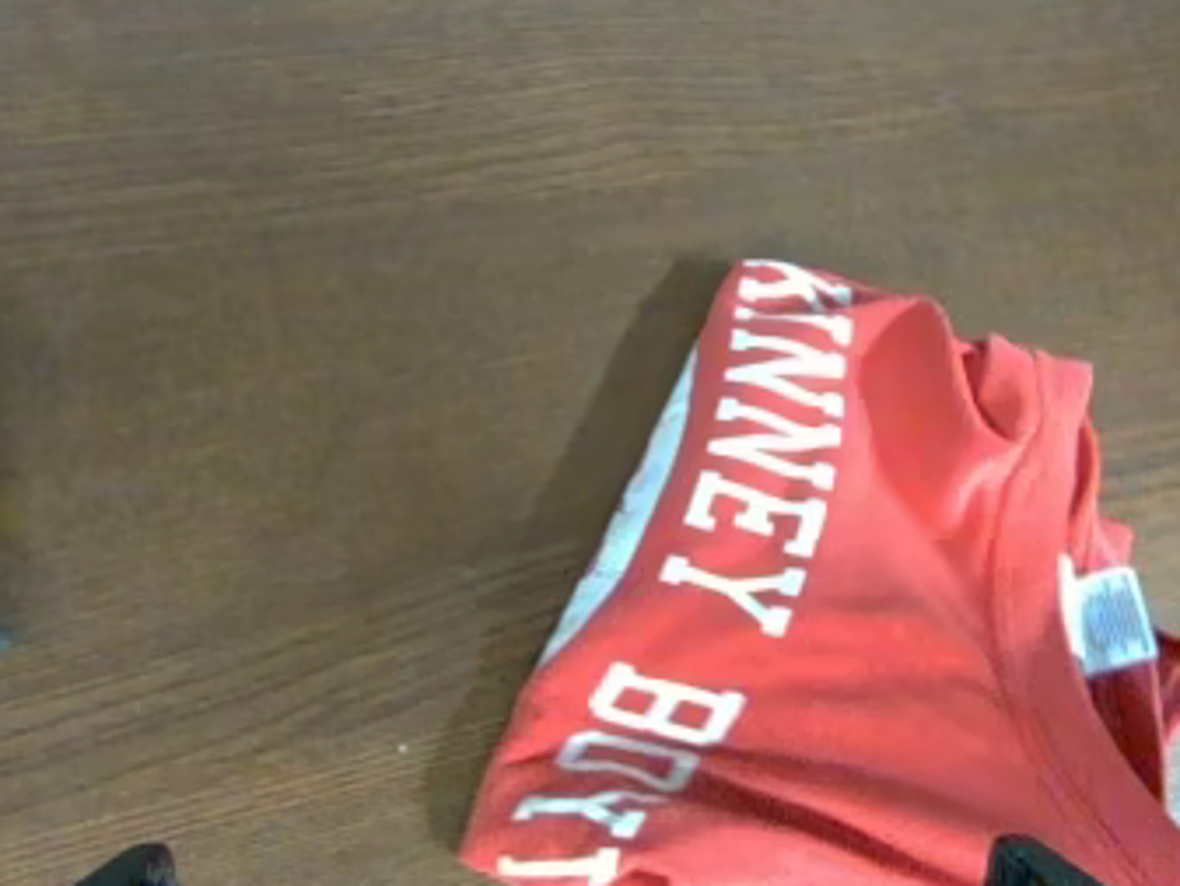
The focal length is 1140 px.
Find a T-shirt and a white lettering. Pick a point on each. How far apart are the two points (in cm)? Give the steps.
T-shirt: pixel (817, 709), depth ≈ 35.1 cm
White lettering: pixel (677, 569), depth ≈ 35.0 cm
Gap in the image plane ≈ 6.1 cm
Depth gap = 35.1 - 35.0 = 0.1 cm
Straight-line distance = sqrt(gap in the image plane^2 + depth gap^2) = sqrt(6.1^2 + 0.1^2) = 6.1 cm
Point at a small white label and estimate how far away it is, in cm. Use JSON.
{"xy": [1104, 607], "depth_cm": 38.0}
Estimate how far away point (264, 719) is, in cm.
34.9
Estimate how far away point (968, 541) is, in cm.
37.6
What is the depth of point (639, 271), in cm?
42.0
